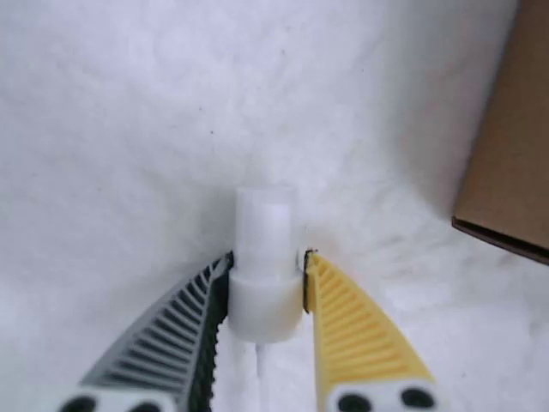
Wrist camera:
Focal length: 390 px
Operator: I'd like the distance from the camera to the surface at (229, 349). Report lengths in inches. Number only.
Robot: 5.1
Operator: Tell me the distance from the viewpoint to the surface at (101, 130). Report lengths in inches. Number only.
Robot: 4.6
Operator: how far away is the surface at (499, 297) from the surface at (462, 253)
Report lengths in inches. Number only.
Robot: 0.9
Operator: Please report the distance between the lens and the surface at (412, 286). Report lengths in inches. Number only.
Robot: 5.4
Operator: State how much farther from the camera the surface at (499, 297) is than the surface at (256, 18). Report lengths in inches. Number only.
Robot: 0.9
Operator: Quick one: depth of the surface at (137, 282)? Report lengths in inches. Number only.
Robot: 4.9
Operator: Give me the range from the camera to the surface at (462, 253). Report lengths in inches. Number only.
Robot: 5.5
